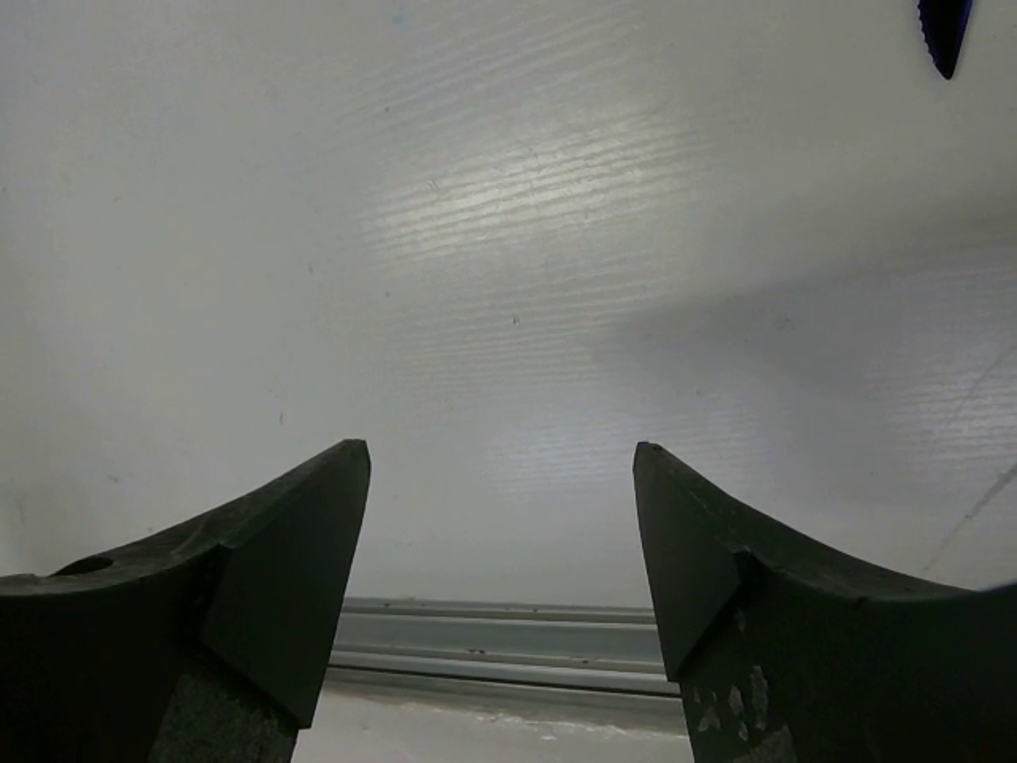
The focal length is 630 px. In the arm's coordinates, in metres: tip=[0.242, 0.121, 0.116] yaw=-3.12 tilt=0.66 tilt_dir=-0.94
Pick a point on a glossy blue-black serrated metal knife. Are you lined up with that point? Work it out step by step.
Glossy blue-black serrated metal knife: at (951, 24)
Spot straight below the gripper: (618, 345)
Offset right in the picture ≈ 0.088 m
Offset up in the picture ≈ 0.101 m
Picture right, in the arm's axes = (cos(yaw), sin(yaw)) = (cos(-3.12), sin(-3.12)) = (-1.000, -0.022)
Picture up, in the arm's axes = (-sin(yaw), cos(yaw)) = (0.022, -1.000)
Move = offset right × picture right + offset up × picture up = 0.088 × (-1.000, -0.022) + 0.101 × (0.022, -1.000) = (-0.086, -0.103) m
New position = tip + move = (0.242, 0.121) + (-0.086, -0.103) = (0.156, 0.018) m
Distance to move = √((-0.086)² + (-0.103)²) = 0.134 m
Lined up (within 0.02 m)? 0.134 ≥ 0.02, so no
